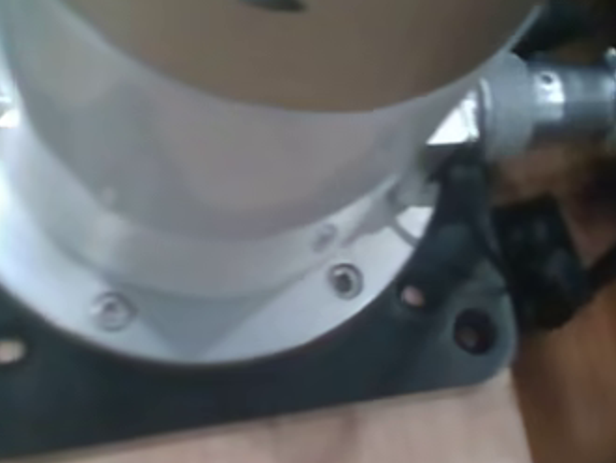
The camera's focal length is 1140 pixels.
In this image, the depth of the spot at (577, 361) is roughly 1134mm.
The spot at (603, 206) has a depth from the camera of 1189mm.
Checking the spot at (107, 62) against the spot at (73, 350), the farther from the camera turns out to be the spot at (73, 350).
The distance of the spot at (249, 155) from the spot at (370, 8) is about 40mm.
